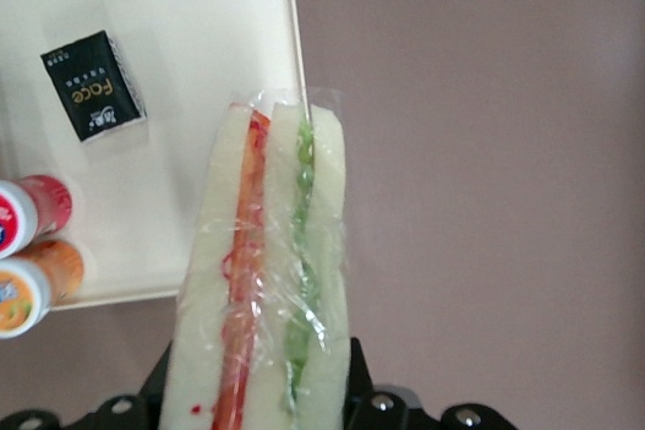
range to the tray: 384 mm.
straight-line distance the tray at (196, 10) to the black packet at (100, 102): 107 mm.
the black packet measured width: 53 mm.
